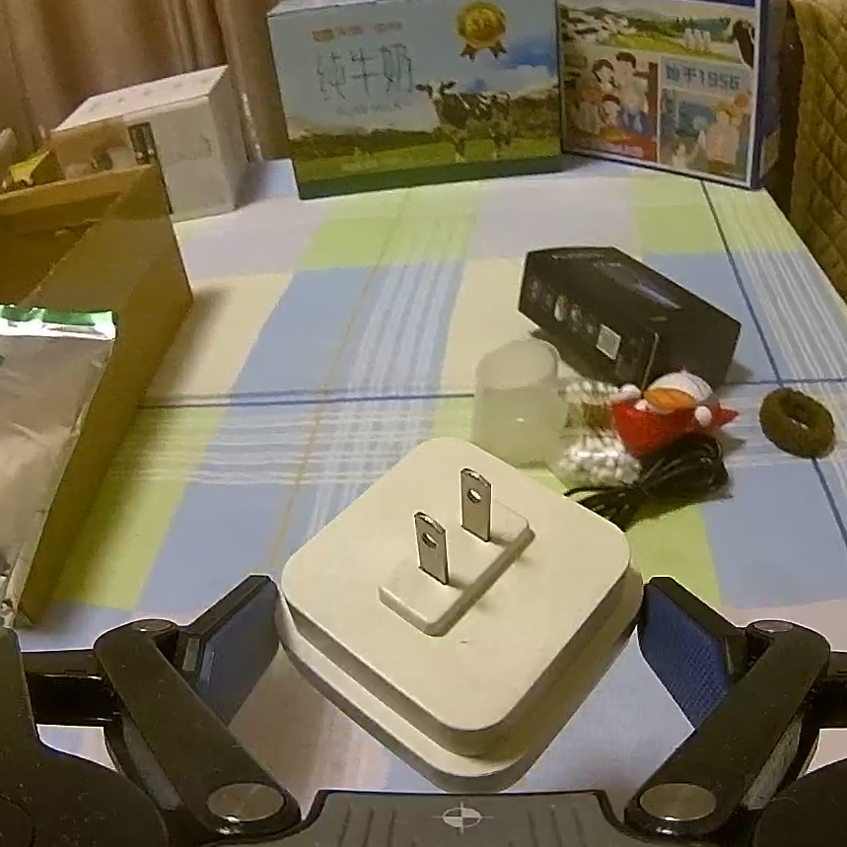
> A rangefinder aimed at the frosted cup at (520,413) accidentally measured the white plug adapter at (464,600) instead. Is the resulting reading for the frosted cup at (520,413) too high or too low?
too low
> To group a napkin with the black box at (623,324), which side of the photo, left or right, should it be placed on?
right
